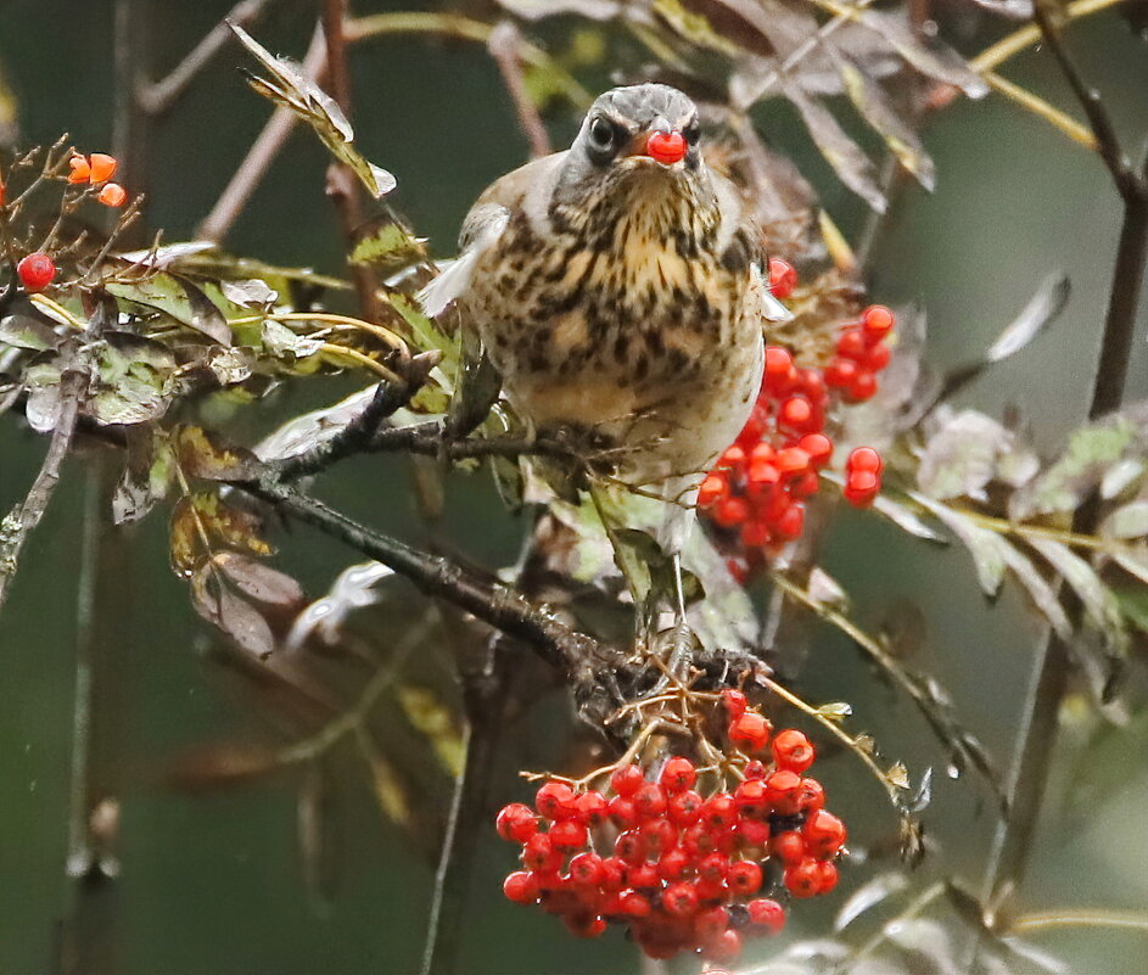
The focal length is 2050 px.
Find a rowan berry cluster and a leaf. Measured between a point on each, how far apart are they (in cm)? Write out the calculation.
Rowan berry cluster: pixel (682, 847), depth: about 53.2 cm
Leaf: pixel (313, 111), depth: about 50.9 cm
Difference across the image: about 20.9 cm
Depth difference = 53.2 - 50.9 = 2.3 cm
Total distance = sqrt(difference across the image^2 + depth difference^2) = sqrt(20.9^2 + 2.3^2) = 21.0 cm
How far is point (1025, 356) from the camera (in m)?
0.75
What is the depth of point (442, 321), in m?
0.59
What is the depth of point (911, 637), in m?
0.72
